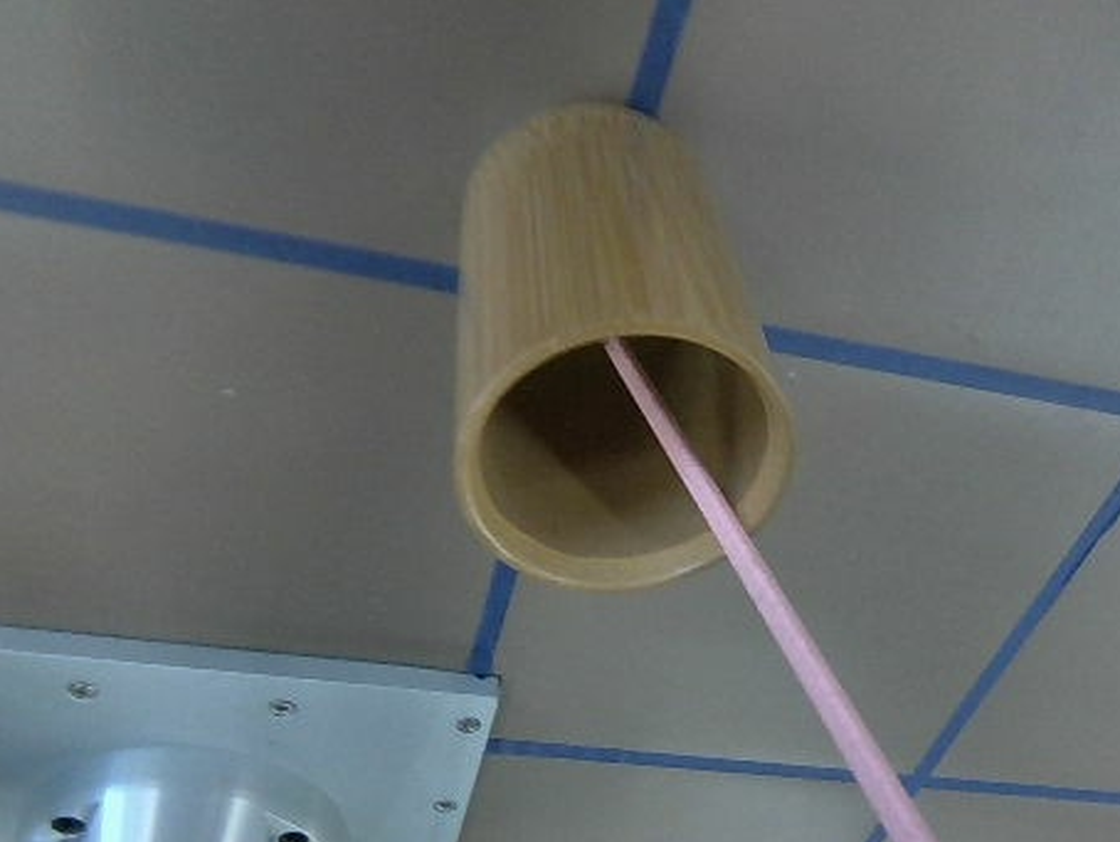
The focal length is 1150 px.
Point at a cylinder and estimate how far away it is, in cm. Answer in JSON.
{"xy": [593, 243], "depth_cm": 27.7}
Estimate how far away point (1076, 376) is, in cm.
43.0
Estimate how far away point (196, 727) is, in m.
0.493
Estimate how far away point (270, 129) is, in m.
0.338
